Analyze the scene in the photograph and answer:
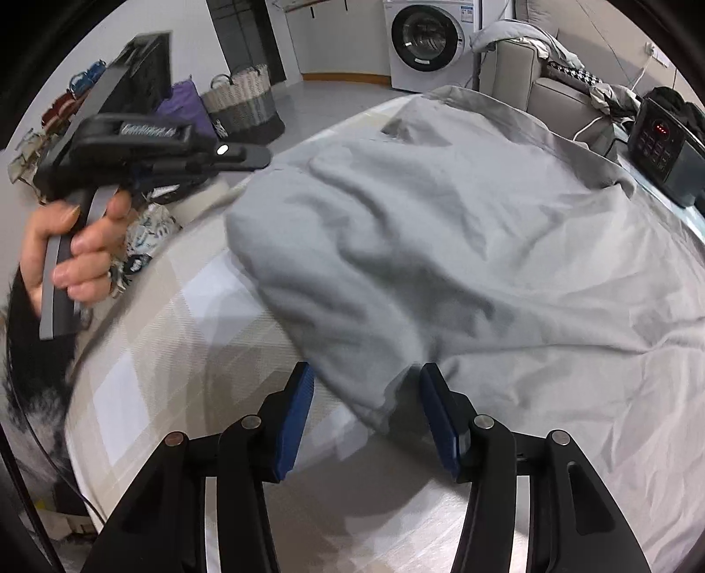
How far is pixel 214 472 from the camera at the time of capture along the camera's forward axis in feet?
0.200

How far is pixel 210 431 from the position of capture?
118 millimetres

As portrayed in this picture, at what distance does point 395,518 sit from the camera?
0.094 metres

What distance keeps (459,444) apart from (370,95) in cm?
212.8

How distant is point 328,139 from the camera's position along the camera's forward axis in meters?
0.226

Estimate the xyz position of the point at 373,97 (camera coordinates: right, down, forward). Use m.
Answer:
(0.067, -1.472, 1.509)

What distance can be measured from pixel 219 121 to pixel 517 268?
5.502 feet

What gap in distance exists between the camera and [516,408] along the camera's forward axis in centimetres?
10.6

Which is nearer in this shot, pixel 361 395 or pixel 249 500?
pixel 249 500

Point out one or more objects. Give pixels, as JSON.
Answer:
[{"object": "sofa", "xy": [542, 83]}, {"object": "washing machine", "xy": [425, 37]}]

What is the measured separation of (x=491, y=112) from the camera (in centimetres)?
21.8

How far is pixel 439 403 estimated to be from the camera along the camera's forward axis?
8.7 centimetres

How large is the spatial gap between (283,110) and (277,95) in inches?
22.89

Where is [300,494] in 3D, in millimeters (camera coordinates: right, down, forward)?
(-30, 90, 103)

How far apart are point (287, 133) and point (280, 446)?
5.624 feet

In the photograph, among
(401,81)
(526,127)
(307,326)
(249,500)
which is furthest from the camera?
(401,81)

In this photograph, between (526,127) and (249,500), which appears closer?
(249,500)

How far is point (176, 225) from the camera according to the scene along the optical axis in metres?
0.957
